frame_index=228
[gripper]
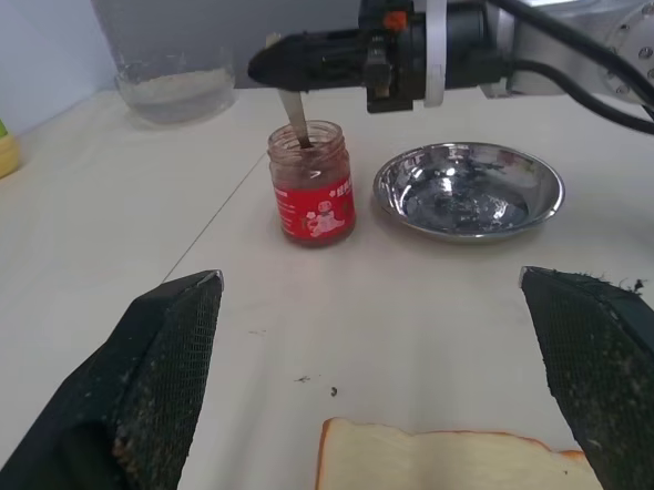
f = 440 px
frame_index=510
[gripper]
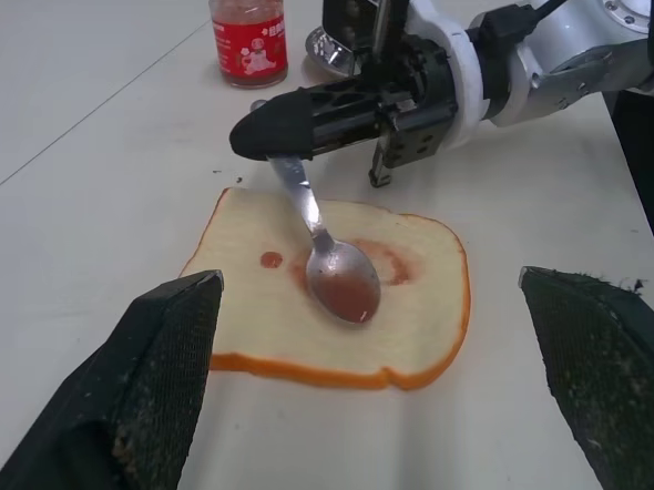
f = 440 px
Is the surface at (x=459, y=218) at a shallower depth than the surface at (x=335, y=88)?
no
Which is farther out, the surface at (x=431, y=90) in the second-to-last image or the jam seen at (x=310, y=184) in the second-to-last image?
jam seen at (x=310, y=184) in the second-to-last image
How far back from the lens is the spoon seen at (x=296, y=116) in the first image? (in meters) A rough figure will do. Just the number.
0.29
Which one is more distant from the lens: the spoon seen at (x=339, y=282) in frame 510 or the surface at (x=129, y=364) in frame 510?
spoon seen at (x=339, y=282) in frame 510
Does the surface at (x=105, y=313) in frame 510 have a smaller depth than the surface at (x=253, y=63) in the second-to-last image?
yes
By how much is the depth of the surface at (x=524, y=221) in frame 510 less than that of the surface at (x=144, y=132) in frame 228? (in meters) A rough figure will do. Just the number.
0.30
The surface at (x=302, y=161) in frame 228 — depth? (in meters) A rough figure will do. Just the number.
0.28
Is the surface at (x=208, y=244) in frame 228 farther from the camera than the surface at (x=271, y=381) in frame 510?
yes
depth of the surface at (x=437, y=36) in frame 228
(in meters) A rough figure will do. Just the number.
0.21
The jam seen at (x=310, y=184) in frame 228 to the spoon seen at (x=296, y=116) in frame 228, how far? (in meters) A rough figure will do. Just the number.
0.05
